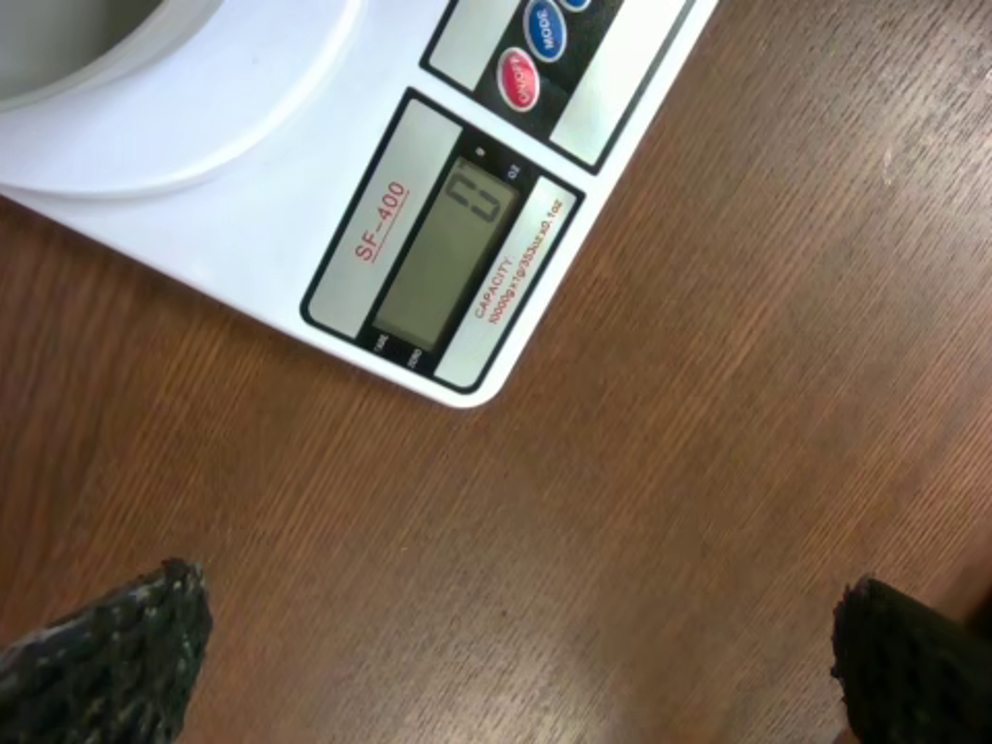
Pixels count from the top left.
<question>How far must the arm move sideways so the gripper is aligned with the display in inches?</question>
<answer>Left by 0.7 inches</answer>
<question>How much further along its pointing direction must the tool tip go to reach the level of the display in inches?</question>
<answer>4.5 inches</answer>
